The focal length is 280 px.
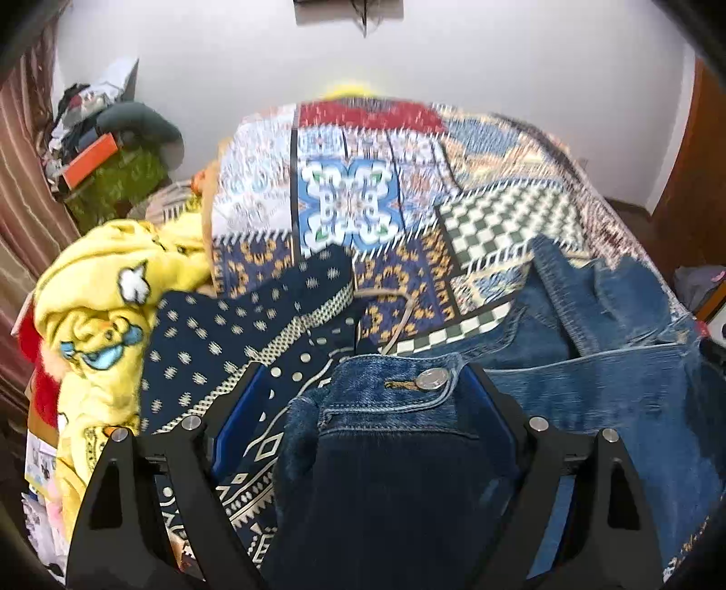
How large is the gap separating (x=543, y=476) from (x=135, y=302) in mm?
316

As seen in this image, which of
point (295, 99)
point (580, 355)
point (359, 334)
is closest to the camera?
point (580, 355)

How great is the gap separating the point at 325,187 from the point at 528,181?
261 mm

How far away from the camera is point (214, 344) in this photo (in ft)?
0.683

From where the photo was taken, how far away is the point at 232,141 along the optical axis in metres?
0.341

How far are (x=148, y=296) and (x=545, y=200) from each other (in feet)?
1.514

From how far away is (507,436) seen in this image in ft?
0.214

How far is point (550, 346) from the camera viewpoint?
0.504 ft

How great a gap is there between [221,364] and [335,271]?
0.138 m

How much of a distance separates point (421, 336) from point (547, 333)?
0.363 ft

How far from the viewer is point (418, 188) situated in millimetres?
353

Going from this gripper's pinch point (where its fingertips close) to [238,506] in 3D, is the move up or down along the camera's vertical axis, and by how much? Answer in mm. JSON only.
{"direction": "down", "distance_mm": 109}

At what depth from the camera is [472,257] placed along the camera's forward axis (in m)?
0.257

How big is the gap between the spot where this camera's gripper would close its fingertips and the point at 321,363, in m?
0.084

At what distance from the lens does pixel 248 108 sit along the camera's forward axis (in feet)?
3.163

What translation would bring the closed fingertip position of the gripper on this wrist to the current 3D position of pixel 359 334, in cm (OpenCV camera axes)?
(-0.4, 0.4, 12.2)

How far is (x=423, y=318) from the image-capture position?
0.250m

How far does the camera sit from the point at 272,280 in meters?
0.277

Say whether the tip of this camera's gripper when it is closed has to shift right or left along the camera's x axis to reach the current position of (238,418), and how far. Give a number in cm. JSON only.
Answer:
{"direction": "left", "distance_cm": 4.0}

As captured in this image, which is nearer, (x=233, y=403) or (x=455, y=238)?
(x=233, y=403)

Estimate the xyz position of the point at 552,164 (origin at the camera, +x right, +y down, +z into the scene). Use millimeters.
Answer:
(282, -191, 313)

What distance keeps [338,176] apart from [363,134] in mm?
91

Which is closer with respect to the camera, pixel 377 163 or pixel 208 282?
pixel 208 282

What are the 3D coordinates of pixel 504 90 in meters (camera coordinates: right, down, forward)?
(0.622, -0.888, 0.869)

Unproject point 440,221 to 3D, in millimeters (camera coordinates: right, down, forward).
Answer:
(86, -79, 294)

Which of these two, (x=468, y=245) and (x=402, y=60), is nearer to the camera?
(x=468, y=245)

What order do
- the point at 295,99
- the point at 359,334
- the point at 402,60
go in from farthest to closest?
the point at 295,99 > the point at 402,60 > the point at 359,334
